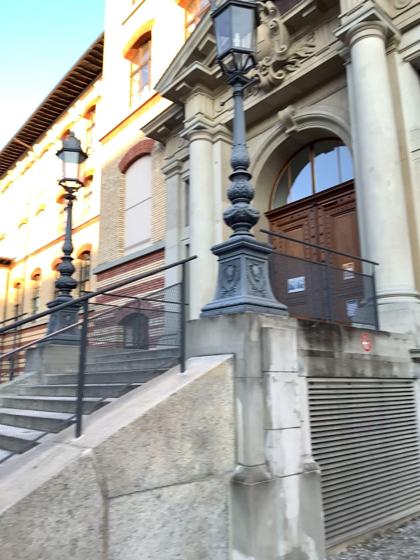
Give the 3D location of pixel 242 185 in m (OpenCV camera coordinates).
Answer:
(0.34, -0.98, 4.84)

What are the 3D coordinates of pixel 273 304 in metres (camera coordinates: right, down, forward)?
(0.61, 0.23, 4.45)

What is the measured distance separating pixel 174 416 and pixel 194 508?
0.70m

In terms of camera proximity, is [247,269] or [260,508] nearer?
[260,508]

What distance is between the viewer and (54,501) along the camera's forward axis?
2765 mm

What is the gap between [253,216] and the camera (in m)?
4.78

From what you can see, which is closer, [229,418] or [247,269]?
[229,418]

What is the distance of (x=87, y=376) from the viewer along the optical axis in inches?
134

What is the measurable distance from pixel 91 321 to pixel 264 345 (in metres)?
1.49

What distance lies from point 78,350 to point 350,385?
2971mm

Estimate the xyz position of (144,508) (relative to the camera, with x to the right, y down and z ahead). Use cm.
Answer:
(-45, 157, 322)

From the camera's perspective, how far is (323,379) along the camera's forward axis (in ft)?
15.2

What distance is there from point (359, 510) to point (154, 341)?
281 centimetres

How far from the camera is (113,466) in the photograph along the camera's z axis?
3.10 m

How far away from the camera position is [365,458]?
497cm

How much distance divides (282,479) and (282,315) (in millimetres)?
1401

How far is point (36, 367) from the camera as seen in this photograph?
3136 mm

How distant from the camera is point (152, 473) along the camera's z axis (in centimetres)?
332

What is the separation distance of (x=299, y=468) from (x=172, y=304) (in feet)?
5.88

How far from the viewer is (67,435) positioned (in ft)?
10.5
